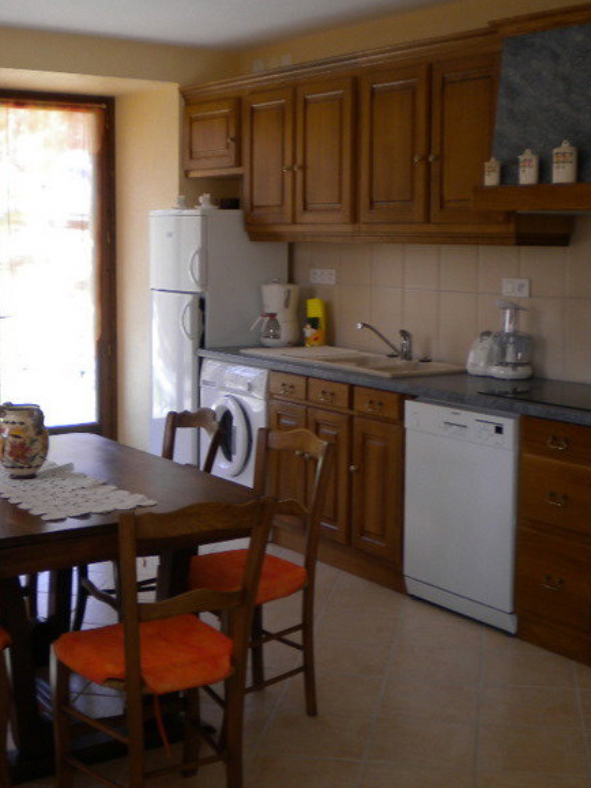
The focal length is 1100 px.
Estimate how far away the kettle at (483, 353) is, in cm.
456.5
